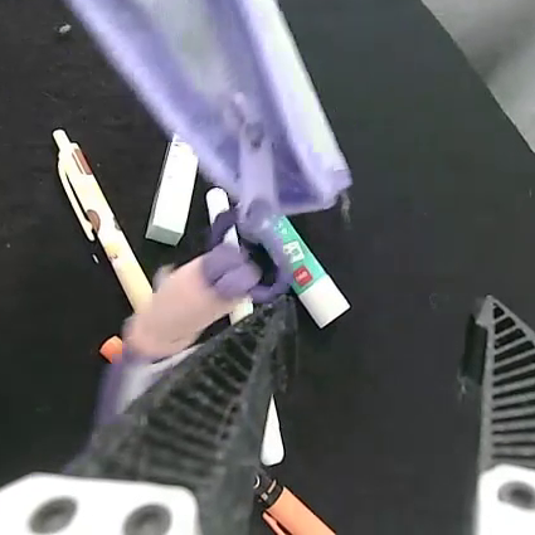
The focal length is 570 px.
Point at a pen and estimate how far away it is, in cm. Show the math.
Location: (97, 220)
Edges: (82, 227), (111, 212)
Apparent span = sqrt((111 - 82)**2 + (227 - 212)**2) = 33 px
Real span ~ 1.5 cm
Depth = focal length * real span / apparent span = 570 * 1.5 / 33 = 25.9 cm
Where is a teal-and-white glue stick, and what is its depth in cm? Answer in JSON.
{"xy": [321, 296], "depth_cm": 30.9}
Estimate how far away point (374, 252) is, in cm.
35.2
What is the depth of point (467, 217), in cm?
40.8
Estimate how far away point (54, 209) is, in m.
0.270
